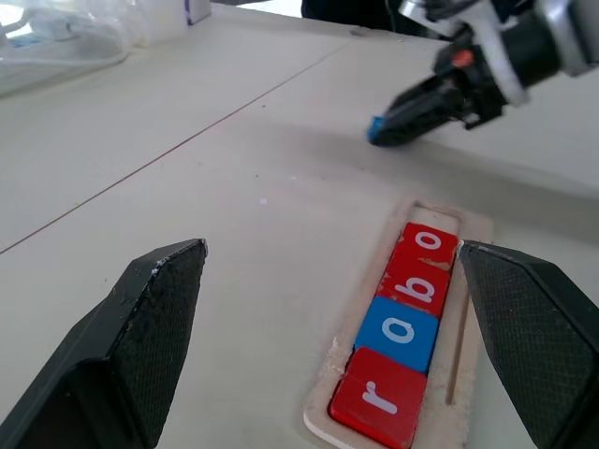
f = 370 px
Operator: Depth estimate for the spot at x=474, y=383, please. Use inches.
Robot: About 6.1 in.
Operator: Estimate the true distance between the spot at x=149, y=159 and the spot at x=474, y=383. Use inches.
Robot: Roughly 9.6 in in a straight line.
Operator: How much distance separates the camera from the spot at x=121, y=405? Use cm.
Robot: 6.0 cm or so.
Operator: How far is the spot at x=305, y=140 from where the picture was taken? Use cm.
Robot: 30.6 cm, roughly.
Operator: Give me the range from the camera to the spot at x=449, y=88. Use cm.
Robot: Depth: 25.0 cm.
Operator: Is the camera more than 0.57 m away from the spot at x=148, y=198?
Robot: no
